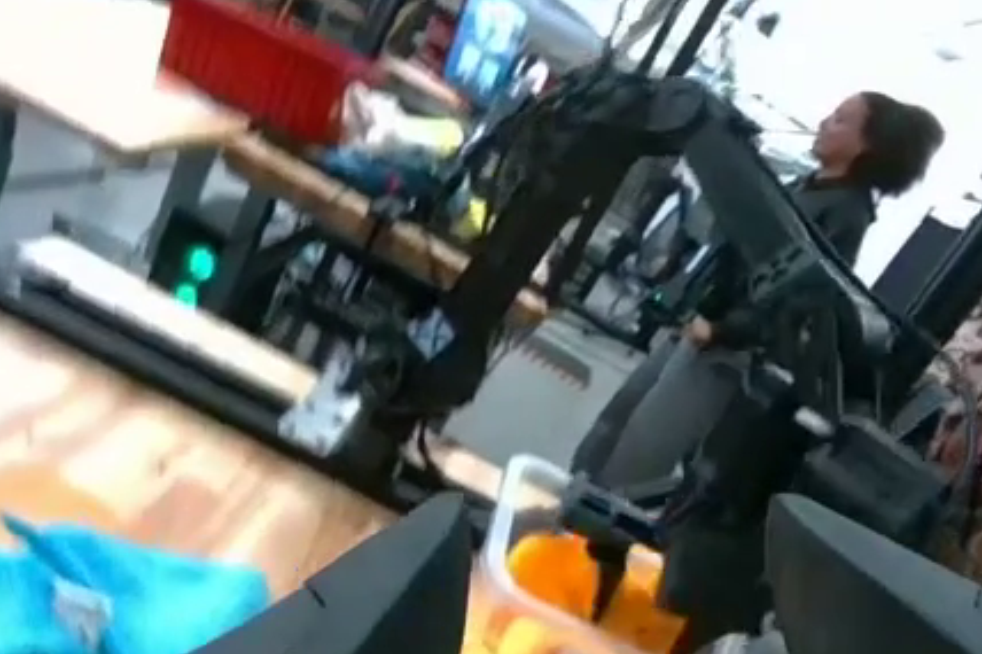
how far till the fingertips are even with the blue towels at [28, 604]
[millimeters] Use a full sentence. The remaining forward travel before the fingers are even with the blue towels at [28, 604] is 137 mm.
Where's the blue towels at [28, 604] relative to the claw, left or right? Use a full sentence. Relative to the gripper, the blue towels at [28, 604] is on the left.
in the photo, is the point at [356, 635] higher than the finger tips No.
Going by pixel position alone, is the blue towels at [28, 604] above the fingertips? No.
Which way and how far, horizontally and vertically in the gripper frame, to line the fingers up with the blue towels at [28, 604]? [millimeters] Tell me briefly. It's 211 mm to the left and 111 mm down.
